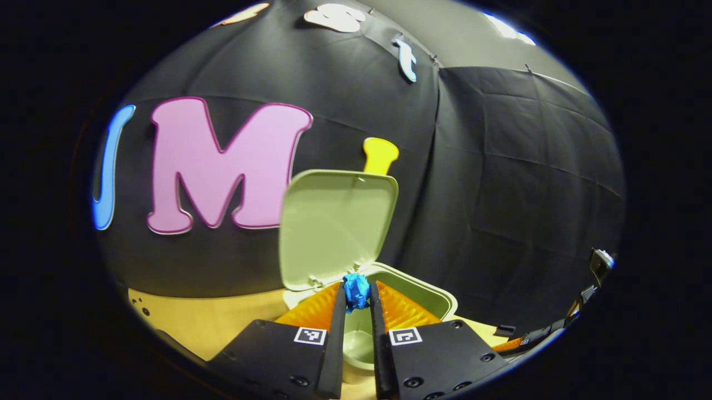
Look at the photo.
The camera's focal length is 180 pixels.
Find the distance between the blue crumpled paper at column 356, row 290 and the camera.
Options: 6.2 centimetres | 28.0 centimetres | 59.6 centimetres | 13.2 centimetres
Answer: 13.2 centimetres
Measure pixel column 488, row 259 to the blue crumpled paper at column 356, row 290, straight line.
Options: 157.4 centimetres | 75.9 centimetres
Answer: 75.9 centimetres
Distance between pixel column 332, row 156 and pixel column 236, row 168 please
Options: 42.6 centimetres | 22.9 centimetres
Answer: 22.9 centimetres
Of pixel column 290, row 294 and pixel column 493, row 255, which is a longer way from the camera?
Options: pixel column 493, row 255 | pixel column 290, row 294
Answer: pixel column 493, row 255
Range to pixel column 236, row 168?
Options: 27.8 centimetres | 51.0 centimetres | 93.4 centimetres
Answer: 27.8 centimetres
